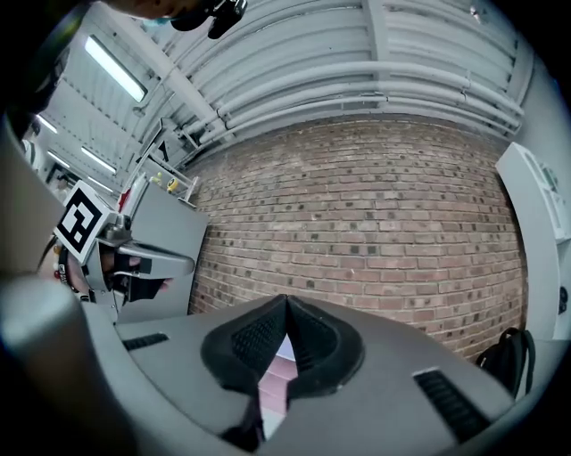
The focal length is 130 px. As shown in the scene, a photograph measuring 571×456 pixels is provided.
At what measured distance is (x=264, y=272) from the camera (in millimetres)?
714

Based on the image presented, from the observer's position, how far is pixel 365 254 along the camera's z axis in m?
0.569

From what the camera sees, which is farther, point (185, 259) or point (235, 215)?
point (235, 215)

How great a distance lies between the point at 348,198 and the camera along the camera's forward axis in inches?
27.25

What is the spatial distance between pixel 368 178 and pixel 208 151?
209.9 centimetres

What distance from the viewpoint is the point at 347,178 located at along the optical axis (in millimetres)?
735

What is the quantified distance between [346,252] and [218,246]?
2.764 feet

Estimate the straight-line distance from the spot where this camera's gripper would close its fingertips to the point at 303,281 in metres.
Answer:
0.565

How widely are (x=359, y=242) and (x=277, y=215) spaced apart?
48.2 centimetres

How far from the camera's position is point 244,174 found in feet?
3.626

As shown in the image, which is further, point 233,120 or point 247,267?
point 233,120

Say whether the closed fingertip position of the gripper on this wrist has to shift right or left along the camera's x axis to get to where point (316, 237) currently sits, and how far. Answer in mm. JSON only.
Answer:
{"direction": "right", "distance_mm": 155}

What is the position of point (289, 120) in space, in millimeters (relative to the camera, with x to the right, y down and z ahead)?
(20, -1104, 1162)

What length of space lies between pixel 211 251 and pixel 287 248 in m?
0.601

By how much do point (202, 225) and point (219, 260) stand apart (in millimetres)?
287

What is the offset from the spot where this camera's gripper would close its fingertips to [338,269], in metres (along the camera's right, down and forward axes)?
(0.244, 0.138, 0.483)

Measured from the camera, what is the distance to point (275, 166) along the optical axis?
3.245ft

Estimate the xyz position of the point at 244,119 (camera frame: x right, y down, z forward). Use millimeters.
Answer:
(-424, -1084, 1094)

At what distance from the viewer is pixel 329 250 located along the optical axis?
2.083 feet

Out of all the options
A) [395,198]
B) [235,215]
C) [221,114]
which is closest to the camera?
[395,198]

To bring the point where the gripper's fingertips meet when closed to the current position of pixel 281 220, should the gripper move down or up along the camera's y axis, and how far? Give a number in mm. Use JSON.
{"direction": "up", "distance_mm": 100}

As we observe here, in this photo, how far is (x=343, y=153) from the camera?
2.658 ft

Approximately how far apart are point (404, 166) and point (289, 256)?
2.880 ft

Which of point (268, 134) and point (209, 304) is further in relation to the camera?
point (268, 134)

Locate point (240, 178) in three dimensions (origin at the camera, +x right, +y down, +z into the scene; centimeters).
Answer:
(-41.0, -43.6, 110.0)

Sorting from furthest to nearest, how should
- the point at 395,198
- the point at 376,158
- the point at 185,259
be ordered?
the point at 376,158 > the point at 395,198 > the point at 185,259

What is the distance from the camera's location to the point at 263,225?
82.6cm
